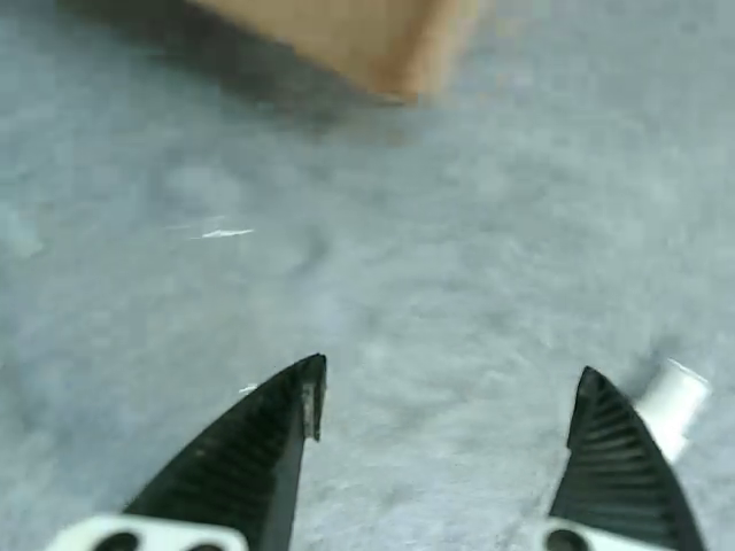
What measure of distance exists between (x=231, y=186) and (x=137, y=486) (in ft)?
0.440

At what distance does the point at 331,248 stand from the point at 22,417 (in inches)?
5.63

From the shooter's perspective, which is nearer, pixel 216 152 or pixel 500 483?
pixel 216 152

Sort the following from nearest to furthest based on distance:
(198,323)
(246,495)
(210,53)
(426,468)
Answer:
(246,495) < (210,53) < (198,323) < (426,468)

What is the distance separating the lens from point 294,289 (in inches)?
7.93

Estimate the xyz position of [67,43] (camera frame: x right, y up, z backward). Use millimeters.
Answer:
(-106, 79, -174)

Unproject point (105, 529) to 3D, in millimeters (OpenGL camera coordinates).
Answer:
(-37, -34, -70)

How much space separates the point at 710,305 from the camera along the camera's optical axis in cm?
21.1

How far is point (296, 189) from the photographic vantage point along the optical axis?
192 mm

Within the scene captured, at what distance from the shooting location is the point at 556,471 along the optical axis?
0.230 m

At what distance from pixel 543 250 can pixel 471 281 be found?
0.030 m

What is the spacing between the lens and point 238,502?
82 mm

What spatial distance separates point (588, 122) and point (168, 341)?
0.590 ft

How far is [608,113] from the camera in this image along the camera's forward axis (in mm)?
189

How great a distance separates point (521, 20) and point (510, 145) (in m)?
0.042

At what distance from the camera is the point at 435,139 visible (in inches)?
7.44

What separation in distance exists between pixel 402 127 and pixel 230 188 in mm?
67

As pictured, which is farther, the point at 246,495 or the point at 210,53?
the point at 210,53

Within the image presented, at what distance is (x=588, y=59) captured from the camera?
184 millimetres

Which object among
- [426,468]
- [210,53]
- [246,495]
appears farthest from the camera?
[426,468]

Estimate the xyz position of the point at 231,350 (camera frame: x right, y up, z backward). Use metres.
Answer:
(-0.059, -0.030, -0.207)

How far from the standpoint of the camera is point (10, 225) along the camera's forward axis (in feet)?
0.621

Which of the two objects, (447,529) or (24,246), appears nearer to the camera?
(24,246)
